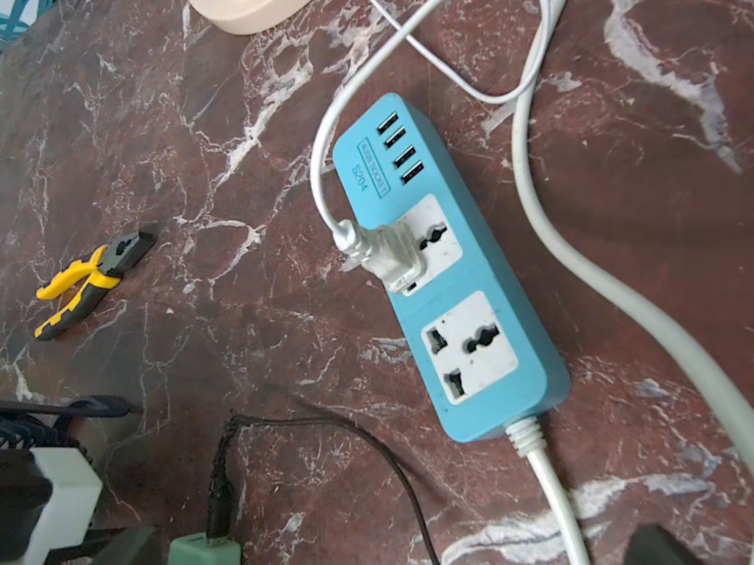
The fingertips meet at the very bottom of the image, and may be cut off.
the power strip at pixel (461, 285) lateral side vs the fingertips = right
